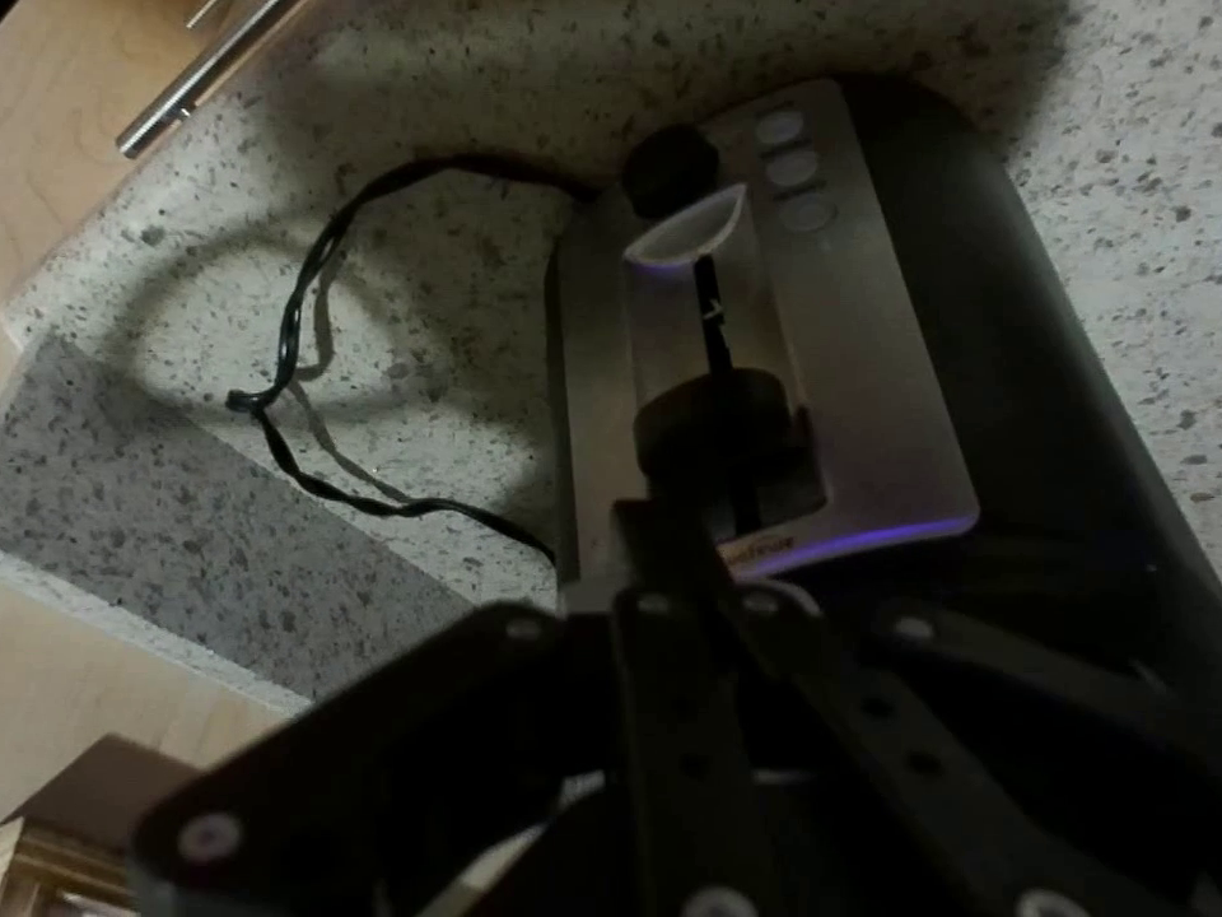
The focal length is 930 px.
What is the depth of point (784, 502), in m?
0.200
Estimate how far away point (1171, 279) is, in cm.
35.0
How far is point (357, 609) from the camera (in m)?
0.466
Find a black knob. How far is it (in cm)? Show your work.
Position in the image: (668, 176)
Edge pixels: (626, 194), (713, 146)
Size in pixels = √((713 - 626)² + (194 - 146)²) = 99 px
True size ≈ 2.8 cm
Distance from the camera = focal length · true size / size in pixels = 930 · 2.8 / 99 = 26.3 cm
